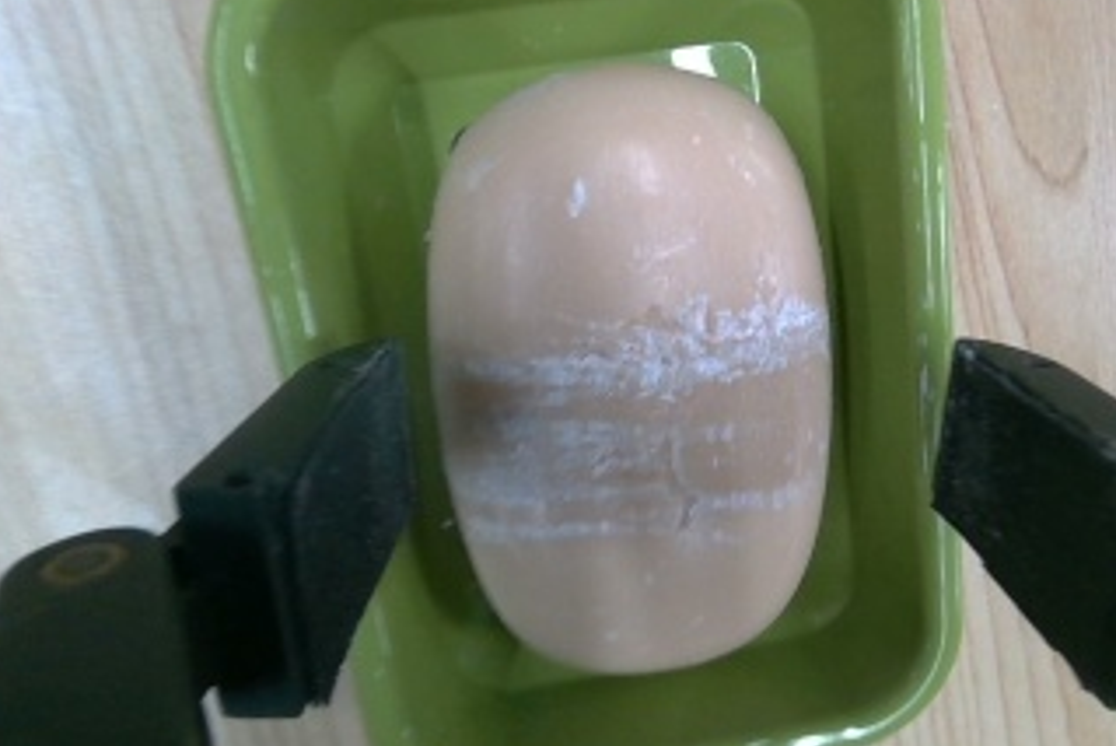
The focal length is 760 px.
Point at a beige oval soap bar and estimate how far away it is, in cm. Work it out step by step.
Pixel: (631, 313)
Edges: (611, 67), (651, 669)
Size in the image = sqrt((651 - 611)**2 + (669 - 67)**2) = 603 px
True size ~ 8.2 cm
Distance = focal length * true size / size in the image = 760 * 8.2 / 603 = 10.3 cm
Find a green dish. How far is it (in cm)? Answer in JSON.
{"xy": [379, 40], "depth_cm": 11.9}
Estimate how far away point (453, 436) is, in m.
0.090
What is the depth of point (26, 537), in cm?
13.2
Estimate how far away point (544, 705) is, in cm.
12.0
